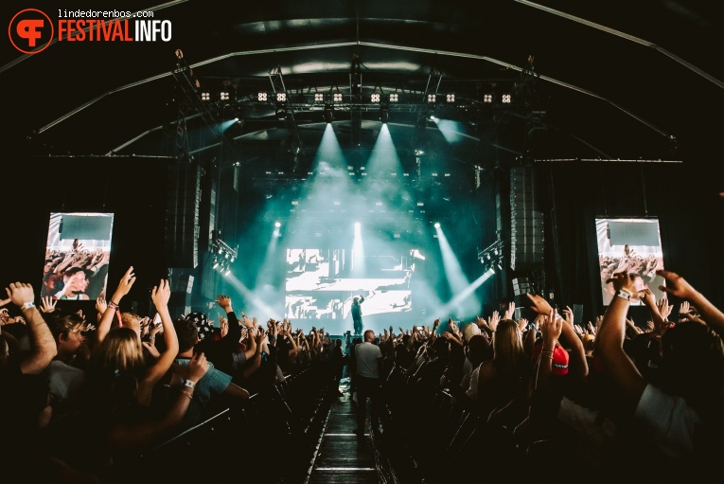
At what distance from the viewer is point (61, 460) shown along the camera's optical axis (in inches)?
79.1

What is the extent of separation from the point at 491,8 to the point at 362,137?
8526 millimetres

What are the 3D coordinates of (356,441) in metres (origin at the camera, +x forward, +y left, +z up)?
(7.07, 0.08, -2.96)

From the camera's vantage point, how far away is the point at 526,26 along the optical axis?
12.1 m

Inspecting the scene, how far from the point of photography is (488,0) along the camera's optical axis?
11.6 m

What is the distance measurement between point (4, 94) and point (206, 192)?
5.37 meters

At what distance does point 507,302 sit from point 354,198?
8132mm

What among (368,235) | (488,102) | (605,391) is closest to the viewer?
(605,391)

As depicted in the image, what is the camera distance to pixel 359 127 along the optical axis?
52.4 feet

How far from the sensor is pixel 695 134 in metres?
12.8

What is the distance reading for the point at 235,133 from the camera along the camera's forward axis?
17906mm

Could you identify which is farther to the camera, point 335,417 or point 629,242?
point 629,242

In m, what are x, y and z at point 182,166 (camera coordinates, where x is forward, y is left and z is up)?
(13.16, 4.96, 2.09)

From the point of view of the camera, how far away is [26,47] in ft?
35.3

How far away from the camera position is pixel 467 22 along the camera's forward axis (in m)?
12.5

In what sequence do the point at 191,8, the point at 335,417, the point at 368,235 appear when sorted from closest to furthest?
the point at 335,417 < the point at 191,8 < the point at 368,235

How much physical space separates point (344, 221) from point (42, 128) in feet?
37.7

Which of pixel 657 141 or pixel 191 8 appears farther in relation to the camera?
pixel 657 141

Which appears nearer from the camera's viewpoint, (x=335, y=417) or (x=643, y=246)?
(x=335, y=417)

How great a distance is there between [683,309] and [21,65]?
13716 mm

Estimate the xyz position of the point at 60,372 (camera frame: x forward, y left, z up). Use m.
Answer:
(2.70, 1.71, -0.74)

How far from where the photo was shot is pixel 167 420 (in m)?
2.29

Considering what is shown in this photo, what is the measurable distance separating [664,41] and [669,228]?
5903mm
